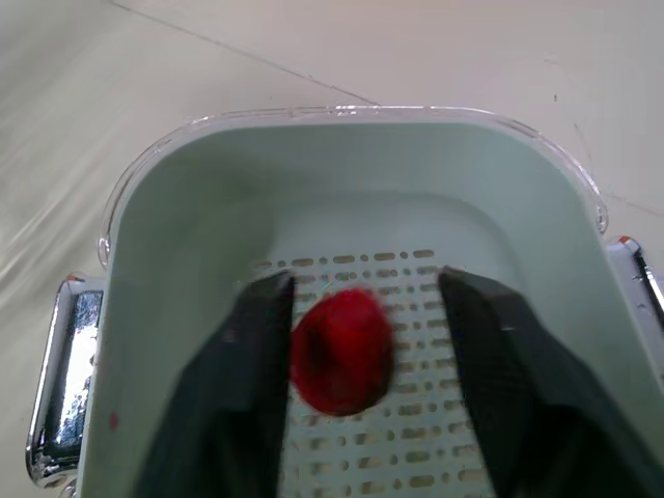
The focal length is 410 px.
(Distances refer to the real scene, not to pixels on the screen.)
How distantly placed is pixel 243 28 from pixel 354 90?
8.6 cm

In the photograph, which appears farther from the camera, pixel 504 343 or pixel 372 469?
pixel 372 469

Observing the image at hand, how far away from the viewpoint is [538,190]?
0.13 metres

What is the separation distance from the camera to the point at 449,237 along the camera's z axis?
16.0 centimetres

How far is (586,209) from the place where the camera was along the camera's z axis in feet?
0.39

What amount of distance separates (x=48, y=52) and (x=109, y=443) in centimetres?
24.3

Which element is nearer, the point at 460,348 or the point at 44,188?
the point at 460,348

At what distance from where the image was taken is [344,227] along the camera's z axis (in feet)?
0.54

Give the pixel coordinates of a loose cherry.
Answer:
(342, 351)

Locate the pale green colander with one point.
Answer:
(209, 209)

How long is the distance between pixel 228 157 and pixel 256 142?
10 millimetres

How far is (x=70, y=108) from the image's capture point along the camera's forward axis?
0.714 ft

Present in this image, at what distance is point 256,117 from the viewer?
0.414ft

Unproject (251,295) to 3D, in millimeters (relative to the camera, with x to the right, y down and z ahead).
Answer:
(-18, 9, 87)

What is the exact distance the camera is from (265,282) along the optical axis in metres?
0.10

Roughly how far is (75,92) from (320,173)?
170mm

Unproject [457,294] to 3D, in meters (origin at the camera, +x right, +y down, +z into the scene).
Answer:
(0.028, 0.010, 0.092)

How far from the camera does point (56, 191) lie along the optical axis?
19.6 cm

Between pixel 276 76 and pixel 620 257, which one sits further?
pixel 276 76
